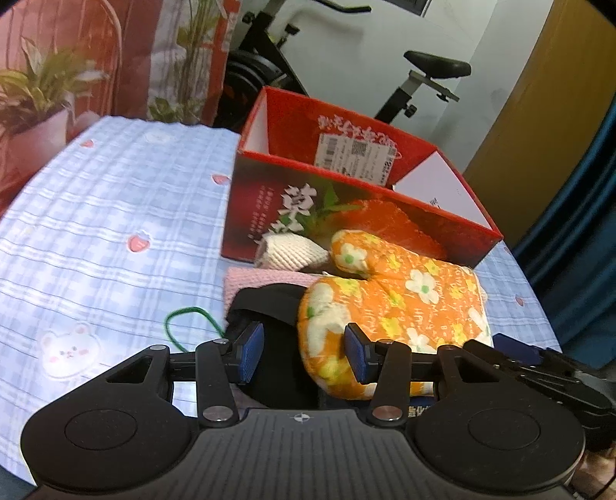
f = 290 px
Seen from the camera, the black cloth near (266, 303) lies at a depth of 0.19 meters.
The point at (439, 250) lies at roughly 0.29 meters from the camera.
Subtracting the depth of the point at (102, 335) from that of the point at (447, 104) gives 0.86 meters.
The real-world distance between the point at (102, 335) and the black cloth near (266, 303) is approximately 0.16 meters.
